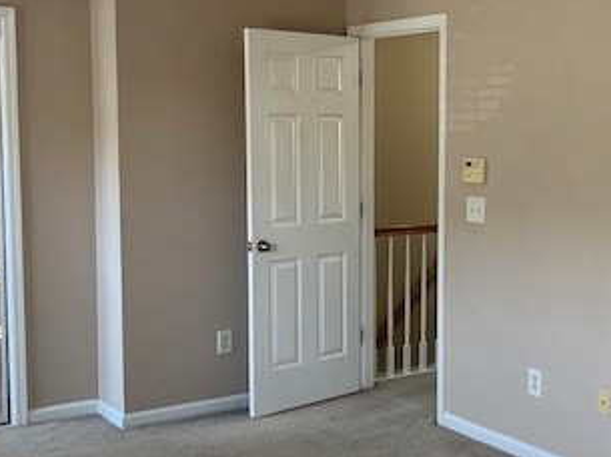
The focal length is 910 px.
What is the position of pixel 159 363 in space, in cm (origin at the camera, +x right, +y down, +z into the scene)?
(-74, 69, 478)

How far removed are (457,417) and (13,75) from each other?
9.09ft

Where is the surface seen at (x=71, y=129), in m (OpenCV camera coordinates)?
(-1.19, -0.51, 4.78)

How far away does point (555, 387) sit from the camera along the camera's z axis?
3972mm

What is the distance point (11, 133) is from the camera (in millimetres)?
4615

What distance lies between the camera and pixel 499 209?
165 inches

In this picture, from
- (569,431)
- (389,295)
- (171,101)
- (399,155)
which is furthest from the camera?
(399,155)

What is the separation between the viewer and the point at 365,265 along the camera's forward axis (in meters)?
5.25

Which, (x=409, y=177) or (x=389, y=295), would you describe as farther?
(x=409, y=177)

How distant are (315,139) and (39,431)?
2045mm

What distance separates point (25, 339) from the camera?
4761 millimetres

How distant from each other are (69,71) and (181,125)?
621mm

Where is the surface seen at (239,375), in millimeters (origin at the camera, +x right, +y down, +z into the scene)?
(-354, 803, 5041)

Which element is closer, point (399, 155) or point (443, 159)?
point (443, 159)

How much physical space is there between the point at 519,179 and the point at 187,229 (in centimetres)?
176

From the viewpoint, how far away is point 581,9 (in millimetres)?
3722

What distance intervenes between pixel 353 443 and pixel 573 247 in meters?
1.45

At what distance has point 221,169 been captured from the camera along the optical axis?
4.90 metres

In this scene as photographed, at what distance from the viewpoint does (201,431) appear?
183 inches

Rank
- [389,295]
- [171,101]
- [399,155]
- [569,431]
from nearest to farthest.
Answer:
[569,431] < [171,101] < [389,295] < [399,155]

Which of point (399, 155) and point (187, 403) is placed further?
point (399, 155)

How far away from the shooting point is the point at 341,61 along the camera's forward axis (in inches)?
197

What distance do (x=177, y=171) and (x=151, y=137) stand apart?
0.22 metres
